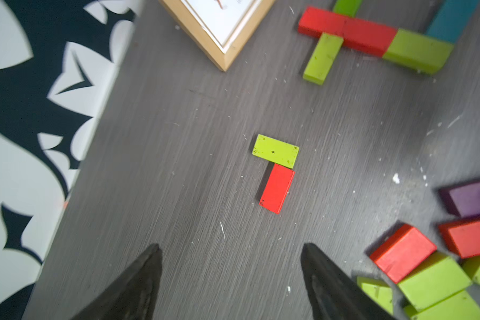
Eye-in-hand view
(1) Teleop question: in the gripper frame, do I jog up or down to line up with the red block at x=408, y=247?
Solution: down
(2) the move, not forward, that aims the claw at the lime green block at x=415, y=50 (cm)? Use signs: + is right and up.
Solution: [22.8, 9.5]
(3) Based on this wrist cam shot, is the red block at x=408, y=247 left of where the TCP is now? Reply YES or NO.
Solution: NO.
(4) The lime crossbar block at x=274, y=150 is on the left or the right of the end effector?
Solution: right
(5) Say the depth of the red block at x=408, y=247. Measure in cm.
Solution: 19.7
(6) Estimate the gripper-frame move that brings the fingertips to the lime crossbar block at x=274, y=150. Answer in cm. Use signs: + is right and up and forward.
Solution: [6.5, -2.2, 16.5]
